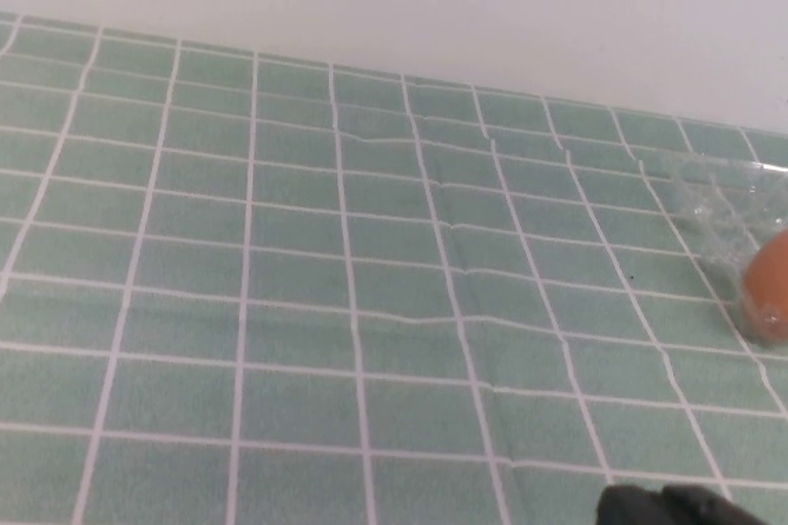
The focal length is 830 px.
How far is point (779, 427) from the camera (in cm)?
38.8
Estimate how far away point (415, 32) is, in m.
0.585
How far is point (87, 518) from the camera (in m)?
0.308
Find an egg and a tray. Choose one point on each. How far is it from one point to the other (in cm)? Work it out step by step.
Egg: pixel (769, 285), depth ≈ 43.8 cm
Tray: pixel (722, 207), depth ≈ 53.5 cm
Difference across the image ≈ 5.9 cm
Depth difference = 53.5 - 43.8 = 9.7 cm
Straight-line distance = sqrt(difference across the image^2 + depth difference^2) = sqrt(5.9^2 + 9.7^2) = 11.4 cm
